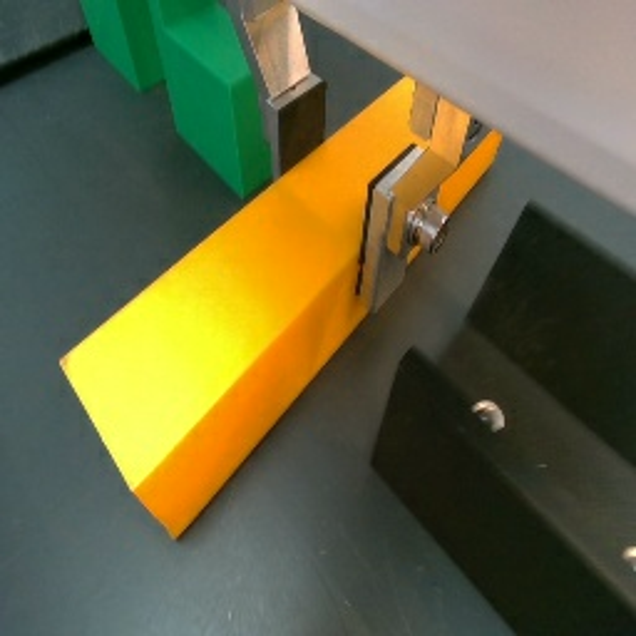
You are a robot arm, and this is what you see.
farther from camera: point <232, 222> or point <105, 160>?
Answer:
Seen from the camera, of point <232, 222> and point <105, 160> the further one is point <105, 160>.
Is point <95, 28> further back in the scene than point <232, 33>? (Y/N)
Answer:
Y.
Which one's further back, point <433, 286> or point <157, 346>?
Answer:
Looking at point <433, 286> and point <157, 346>, the one further back is point <433, 286>.
How far is point <358, 120> from where the picture was taken?
Answer:
The photo places point <358, 120> at a depth of 152 mm.
How far is it from point <157, 346> over to point <358, 120>?
Answer:
Taking depth into account, point <157, 346> and point <358, 120> are 100 mm apart.
